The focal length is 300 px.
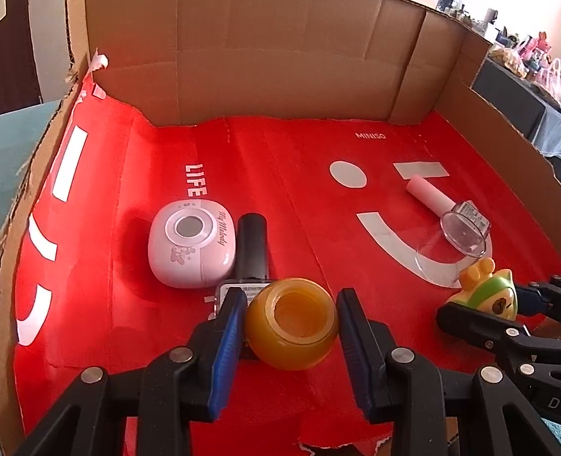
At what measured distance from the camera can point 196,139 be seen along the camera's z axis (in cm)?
23.5

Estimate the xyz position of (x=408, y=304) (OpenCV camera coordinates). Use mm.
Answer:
(77, 46, 167)

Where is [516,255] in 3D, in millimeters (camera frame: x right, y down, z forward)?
(208, 26, 208)

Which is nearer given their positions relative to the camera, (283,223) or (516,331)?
(516,331)

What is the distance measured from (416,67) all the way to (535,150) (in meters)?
0.144

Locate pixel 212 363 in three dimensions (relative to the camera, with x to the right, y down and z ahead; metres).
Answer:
(-0.019, 0.038, 0.077)

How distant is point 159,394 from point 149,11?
0.733 feet

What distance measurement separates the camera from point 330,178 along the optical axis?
228mm

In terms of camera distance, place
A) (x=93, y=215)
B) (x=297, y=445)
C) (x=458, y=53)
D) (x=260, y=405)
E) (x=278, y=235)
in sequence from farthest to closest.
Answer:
(x=458, y=53) → (x=278, y=235) → (x=93, y=215) → (x=260, y=405) → (x=297, y=445)

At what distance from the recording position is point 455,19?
0.680 feet

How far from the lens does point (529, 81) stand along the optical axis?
3.130 feet

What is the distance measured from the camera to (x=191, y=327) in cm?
14.0

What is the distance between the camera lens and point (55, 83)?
95.7 centimetres

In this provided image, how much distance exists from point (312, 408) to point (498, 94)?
1272mm

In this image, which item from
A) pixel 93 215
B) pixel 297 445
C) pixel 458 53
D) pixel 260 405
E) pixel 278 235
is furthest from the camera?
pixel 458 53

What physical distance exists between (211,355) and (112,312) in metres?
0.072

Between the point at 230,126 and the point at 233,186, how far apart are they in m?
0.069

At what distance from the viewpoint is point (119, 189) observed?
163mm

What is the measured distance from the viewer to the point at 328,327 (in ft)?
0.352

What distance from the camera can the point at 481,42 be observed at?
21.5cm

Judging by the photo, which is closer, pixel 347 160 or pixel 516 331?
pixel 516 331

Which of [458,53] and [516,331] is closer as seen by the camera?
[516,331]

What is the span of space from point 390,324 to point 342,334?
6.8 centimetres
